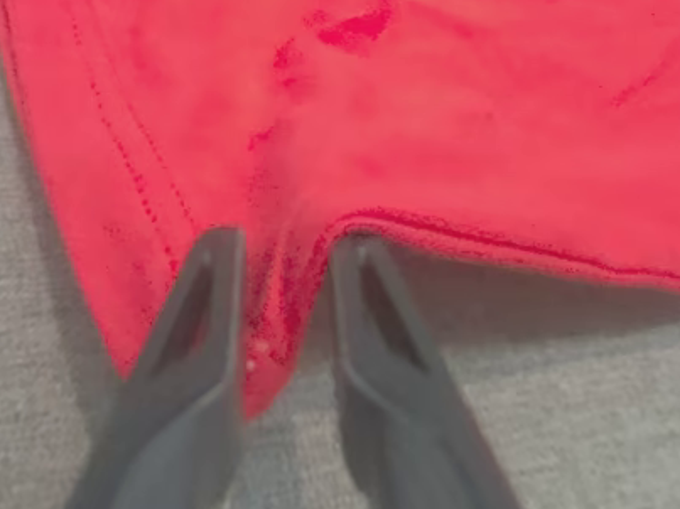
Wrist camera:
What is the true 3D distance from the point at (x=670, y=95) to the point at (x=267, y=17), in centimetres? Tell me briefly.
The point at (x=267, y=17) lies at a distance from the point at (x=670, y=95) of about 9.2 cm.
What is the true 3D distance from the point at (x=230, y=203) to the point at (x=670, y=290), in centimetres? Tell me briefly.
The point at (x=670, y=290) lies at a distance from the point at (x=230, y=203) of about 8.6 cm.
What is the true 3D distance from the point at (x=156, y=225) to the point at (x=513, y=51), in centimetres? Tell me briefly.
The point at (x=513, y=51) lies at a distance from the point at (x=156, y=225) of about 8.9 cm.
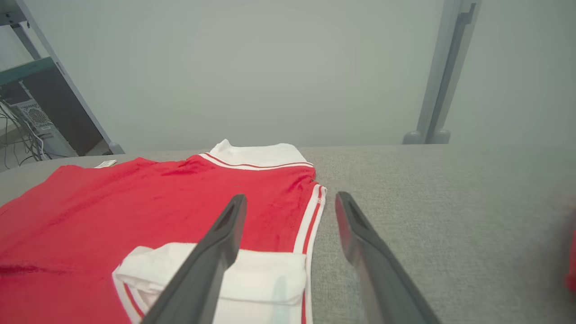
What is the true 3D distance from the point at (x=416, y=210) to the point at (x=248, y=51), in centimetres? Tell me briefly.
The point at (x=248, y=51) lies at a distance from the point at (x=416, y=210) of about 46.1 cm.
What is the true 3D distance from the point at (x=330, y=249) to the point at (x=56, y=233), in centimetres? Tell me briefly.
The point at (x=56, y=233) lies at a distance from the point at (x=330, y=249) of about 28.4 cm.
What is the true 3D distance from the point at (x=435, y=117) to the point at (x=527, y=24), in centimetres? Tell me briefly.
The point at (x=527, y=24) lies at a distance from the point at (x=435, y=117) of about 22.5 cm.
